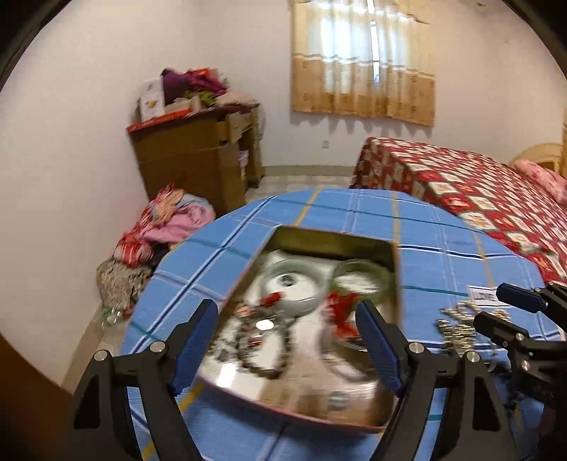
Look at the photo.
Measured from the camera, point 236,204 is 139.0 cm away.
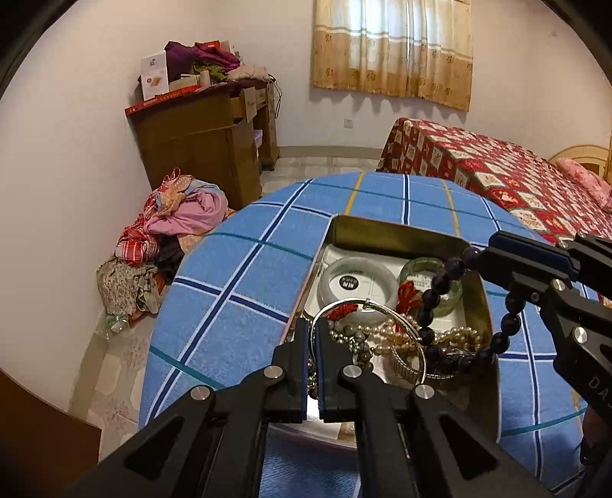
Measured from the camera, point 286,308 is 19.8 cm away.
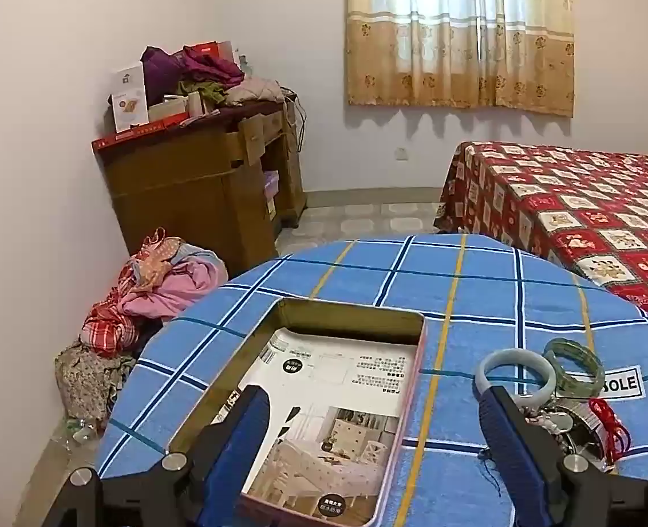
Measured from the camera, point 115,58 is 115.3 cm away.
